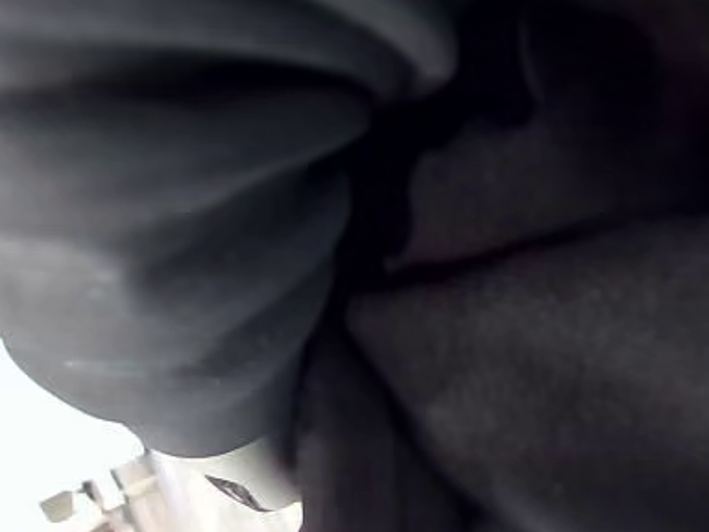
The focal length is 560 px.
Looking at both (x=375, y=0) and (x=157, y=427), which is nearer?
(x=375, y=0)

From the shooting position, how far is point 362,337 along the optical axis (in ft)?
0.243

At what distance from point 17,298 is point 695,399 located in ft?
0.251

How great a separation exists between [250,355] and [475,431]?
0.097 feet

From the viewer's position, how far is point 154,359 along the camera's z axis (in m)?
0.065

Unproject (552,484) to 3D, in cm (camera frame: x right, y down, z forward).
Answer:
(2.5, 2.7, 6.6)

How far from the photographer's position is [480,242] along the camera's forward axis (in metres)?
0.069

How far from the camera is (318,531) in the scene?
69 millimetres

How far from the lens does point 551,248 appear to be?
65mm

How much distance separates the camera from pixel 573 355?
0.205 ft

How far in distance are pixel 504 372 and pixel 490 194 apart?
22 millimetres

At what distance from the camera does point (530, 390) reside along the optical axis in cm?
6.6

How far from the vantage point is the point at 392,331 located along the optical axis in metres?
0.072

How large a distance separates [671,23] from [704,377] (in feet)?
0.131

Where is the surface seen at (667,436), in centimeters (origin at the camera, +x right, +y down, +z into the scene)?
(3.8, 2.1, 6.3)

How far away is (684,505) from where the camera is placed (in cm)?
6.4

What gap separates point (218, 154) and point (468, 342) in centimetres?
3.5

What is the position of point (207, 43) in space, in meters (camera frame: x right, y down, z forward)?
(-0.013, -0.019, 0.053)

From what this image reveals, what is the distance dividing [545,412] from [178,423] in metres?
0.049
